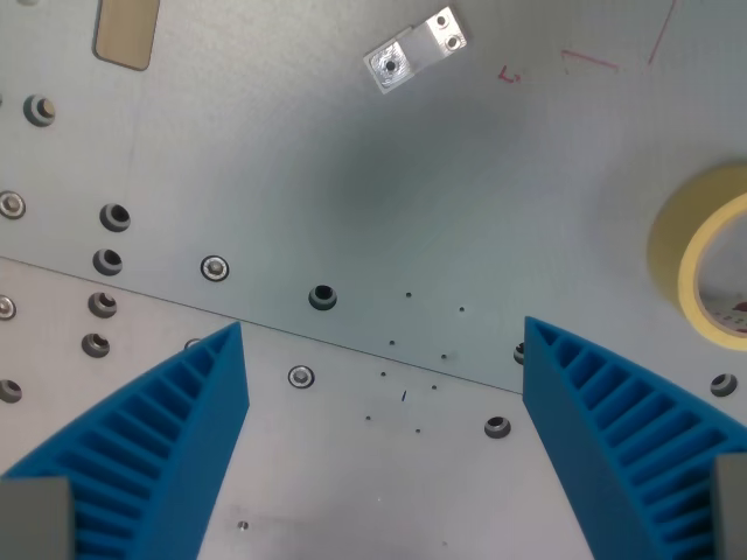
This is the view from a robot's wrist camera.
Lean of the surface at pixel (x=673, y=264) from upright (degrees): 1 deg
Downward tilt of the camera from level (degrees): 67 deg
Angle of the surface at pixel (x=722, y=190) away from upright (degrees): 4 deg
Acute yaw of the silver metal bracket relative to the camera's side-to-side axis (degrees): 30 deg
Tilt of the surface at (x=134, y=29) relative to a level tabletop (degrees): 2 deg
